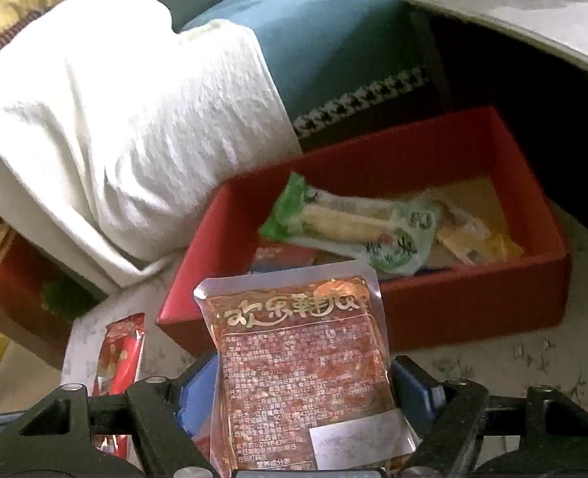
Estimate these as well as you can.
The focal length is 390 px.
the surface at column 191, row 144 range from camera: 38.2 cm.
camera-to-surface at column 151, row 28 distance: 58.5 cm.
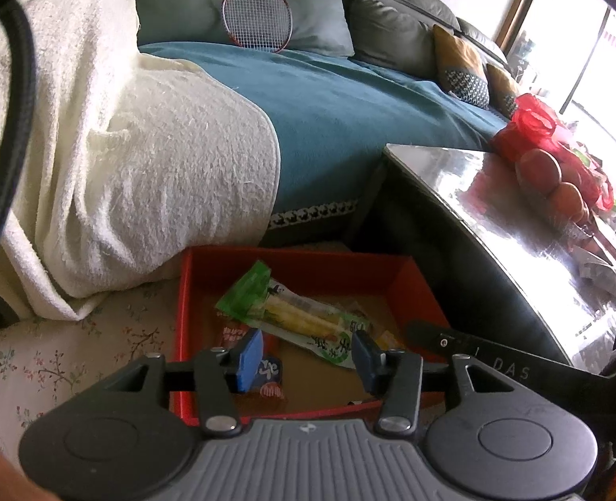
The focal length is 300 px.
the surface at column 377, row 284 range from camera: 40.3 cm.
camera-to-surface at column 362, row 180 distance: 39.2 cm.
